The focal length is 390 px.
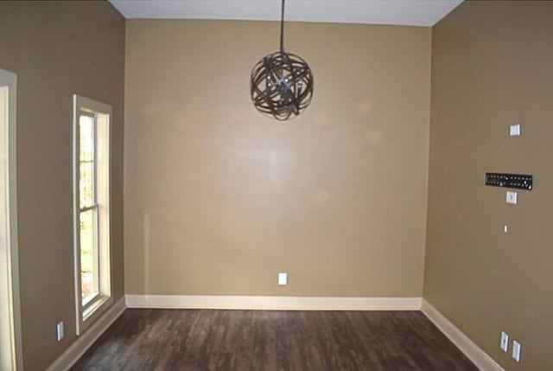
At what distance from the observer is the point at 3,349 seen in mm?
2268

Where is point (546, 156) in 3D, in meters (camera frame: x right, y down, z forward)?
(1.64, -0.18, 2.37)

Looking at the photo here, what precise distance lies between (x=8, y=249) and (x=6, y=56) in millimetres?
1072

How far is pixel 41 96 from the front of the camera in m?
2.53

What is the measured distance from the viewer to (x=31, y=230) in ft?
8.01

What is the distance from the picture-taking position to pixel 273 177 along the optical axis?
163 inches

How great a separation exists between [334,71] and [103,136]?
238cm

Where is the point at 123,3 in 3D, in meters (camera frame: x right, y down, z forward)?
(-1.42, -1.70, 3.65)

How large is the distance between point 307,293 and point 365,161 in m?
1.55

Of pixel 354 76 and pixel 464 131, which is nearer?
pixel 464 131

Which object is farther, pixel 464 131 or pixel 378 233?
pixel 378 233

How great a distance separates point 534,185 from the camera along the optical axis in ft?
8.11

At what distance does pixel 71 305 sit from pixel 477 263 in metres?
3.20

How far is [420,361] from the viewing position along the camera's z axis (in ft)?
10.3

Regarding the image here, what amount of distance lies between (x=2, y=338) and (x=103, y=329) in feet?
4.47

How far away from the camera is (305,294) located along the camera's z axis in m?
4.20

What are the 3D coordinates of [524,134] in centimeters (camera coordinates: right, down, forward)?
(164, -34, 259)

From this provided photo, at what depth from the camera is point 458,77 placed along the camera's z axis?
352 cm

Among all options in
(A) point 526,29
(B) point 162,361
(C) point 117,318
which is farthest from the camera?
(C) point 117,318

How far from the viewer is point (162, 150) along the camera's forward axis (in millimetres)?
4086

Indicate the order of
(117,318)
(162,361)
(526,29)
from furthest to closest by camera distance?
(117,318) > (162,361) > (526,29)

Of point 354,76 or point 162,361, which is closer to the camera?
point 162,361

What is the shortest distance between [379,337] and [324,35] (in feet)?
9.94
